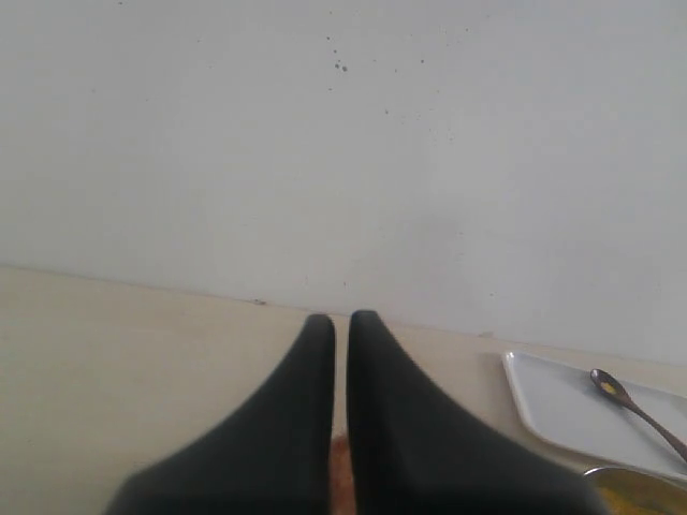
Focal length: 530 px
Operator: How much distance separates the camera from the spot at pixel (590, 308)?
Robot: roughly 82.2 centimetres
Operator: How much distance separates the camera from the spot at pixel (404, 99)?
Robot: roughly 66.4 centimetres
Operator: How much distance separates the camera from the spot at pixel (615, 418)?
Robot: roughly 66.5 centimetres
Operator: How much distance separates the camera from the spot at pixel (45, 75)?
Robot: roughly 60.7 centimetres
